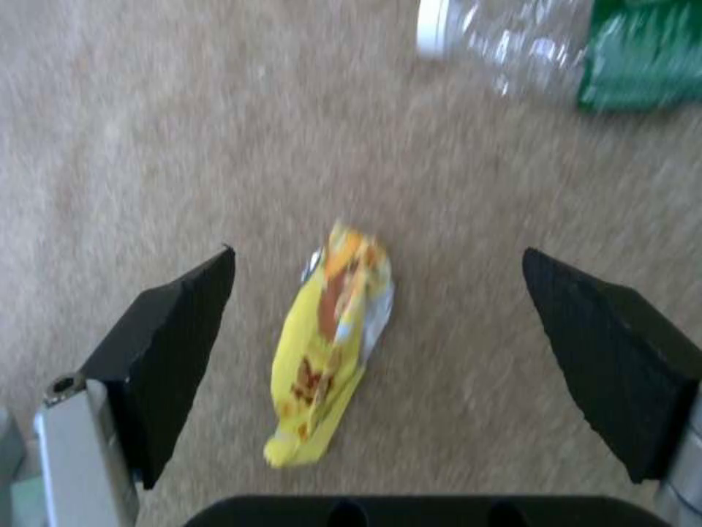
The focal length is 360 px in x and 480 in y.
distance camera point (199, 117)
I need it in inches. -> 12.4 in.
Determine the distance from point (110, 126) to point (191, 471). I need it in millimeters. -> 287 mm.
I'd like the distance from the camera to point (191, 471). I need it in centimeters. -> 21.8 cm.
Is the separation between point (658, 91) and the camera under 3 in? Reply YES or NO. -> NO.
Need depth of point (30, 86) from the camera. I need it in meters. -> 0.451 m.
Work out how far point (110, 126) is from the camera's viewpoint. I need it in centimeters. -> 36.0 cm.
